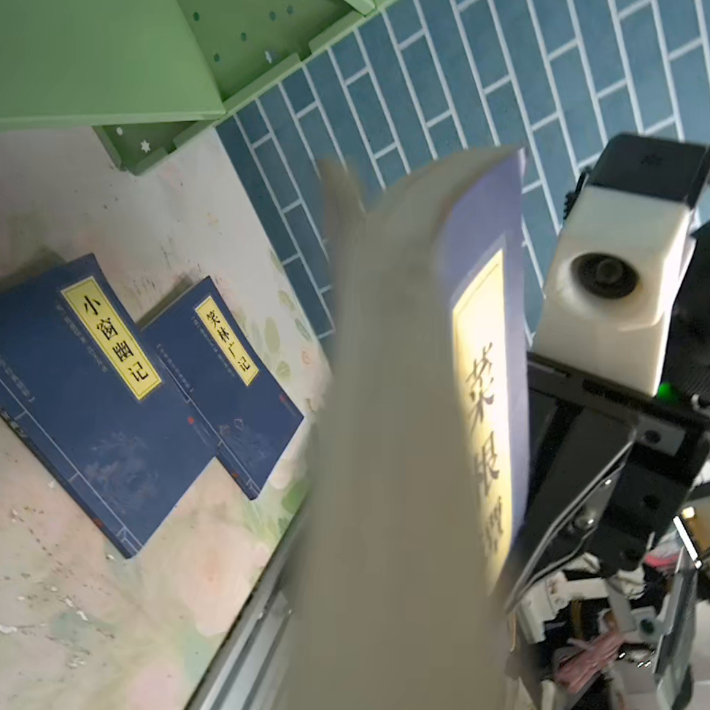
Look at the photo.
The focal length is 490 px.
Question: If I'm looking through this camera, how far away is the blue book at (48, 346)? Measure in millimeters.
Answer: Its depth is about 347 millimeters.

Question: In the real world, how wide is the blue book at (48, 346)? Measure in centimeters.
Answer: About 11.9 centimeters, judging by the image.

